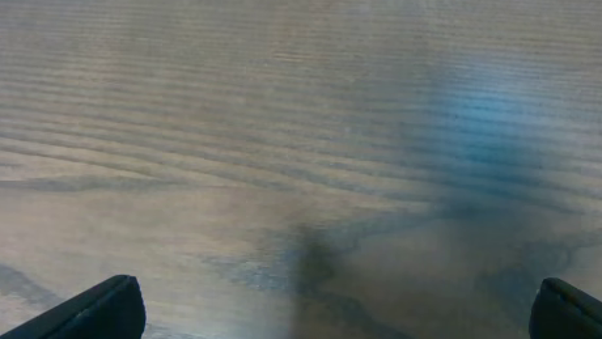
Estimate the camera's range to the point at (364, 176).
20.2 centimetres
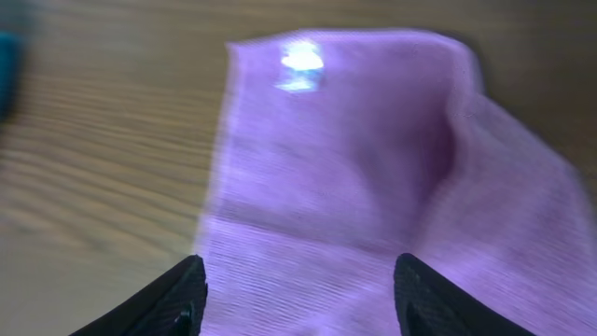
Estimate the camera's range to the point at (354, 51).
19.8 centimetres
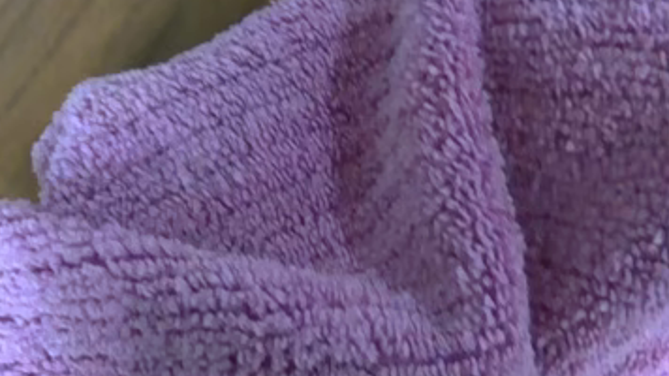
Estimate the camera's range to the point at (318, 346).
8.9 centimetres
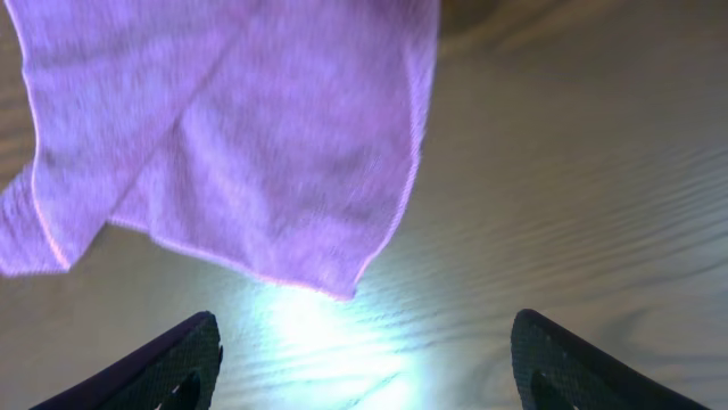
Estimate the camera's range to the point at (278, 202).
22.4 centimetres
